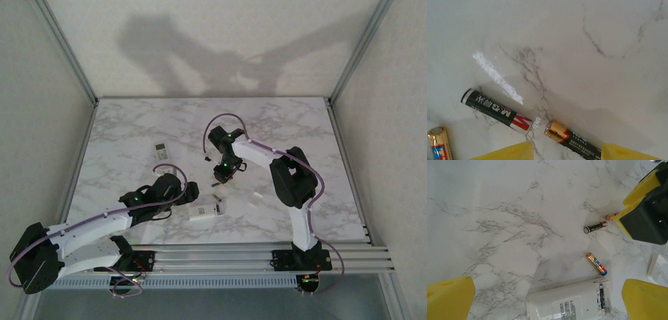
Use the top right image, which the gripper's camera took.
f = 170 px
**Question:** up or down in the cam view to aim at the black battery at (x=498, y=111)
A: down
B: up
**Answer:** B

**Question:** How far ahead of the fingertips is the gold-capped dark battery at (x=573, y=140), measured along the gripper's pointing direction? Measure in m.
**Answer:** 0.012 m

**Question:** Relative to the gripper, how far over to the left or right is the black battery at (x=498, y=111)?
A: right 0.040 m
B: left 0.040 m
**Answer:** B

**Question:** How far forward until the jaws are level with the black battery at (x=498, y=111)? Measure in m.
**Answer:** 0.013 m

**Question:** What's the left-right separation from the fingertips to the gold-capped dark battery at (x=573, y=140)? Measure in m.
**Answer:** right 0.003 m

